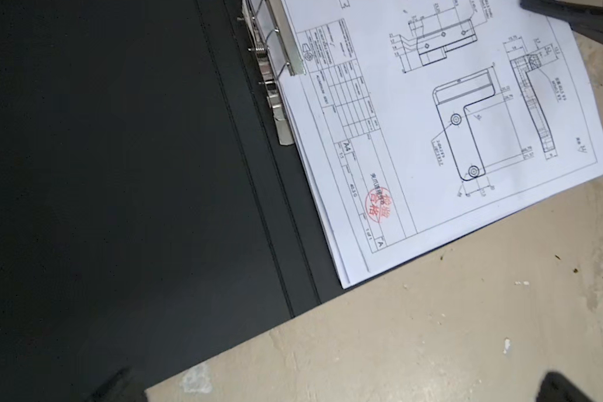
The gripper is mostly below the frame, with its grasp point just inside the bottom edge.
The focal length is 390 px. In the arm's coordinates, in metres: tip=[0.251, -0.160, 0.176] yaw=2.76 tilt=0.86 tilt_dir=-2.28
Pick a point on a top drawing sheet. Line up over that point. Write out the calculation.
Top drawing sheet: at (428, 32)
Where the gripper would land: (254, 350)
Offset right in the picture: about 0.124 m
Offset up in the picture: about 0.229 m
Picture right, in the arm's axes = (cos(yaw), sin(yaw)) = (cos(2.76), sin(2.76)) = (-0.928, 0.372)
Picture up, in the arm's axes = (-sin(yaw), cos(yaw)) = (-0.372, -0.928)
Move = offset right * picture right + offset up * picture up = 0.124 * (-0.928, 0.372) + 0.229 * (-0.372, -0.928) = (-0.200, -0.166) m
Target = tip + move = (0.251, -0.160) + (-0.200, -0.166) = (0.051, -0.326) m
Distance to move = sqrt((-0.200)^2 + (-0.166)^2) = 0.260 m
Lined up before moving (within 0.02 m)? 0.260 >= 0.02, so no
